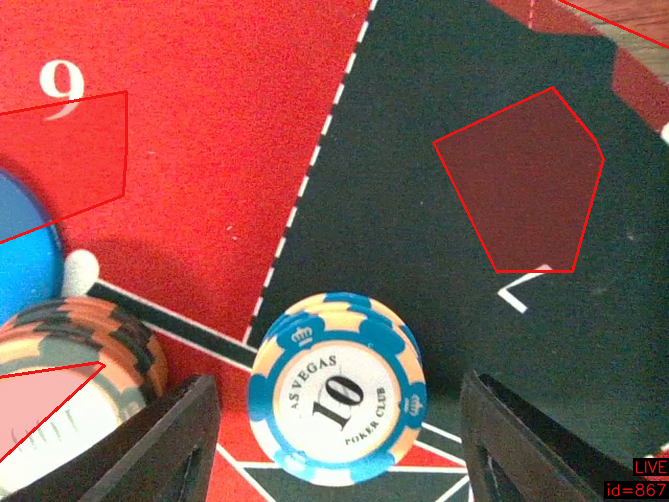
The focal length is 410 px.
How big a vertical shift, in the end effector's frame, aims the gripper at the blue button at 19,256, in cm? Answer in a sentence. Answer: Nudge it 3.2 centimetres up.
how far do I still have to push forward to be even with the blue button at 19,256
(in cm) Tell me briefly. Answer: About 0.9 centimetres, forward only.
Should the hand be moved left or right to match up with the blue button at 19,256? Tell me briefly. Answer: Looks like left.
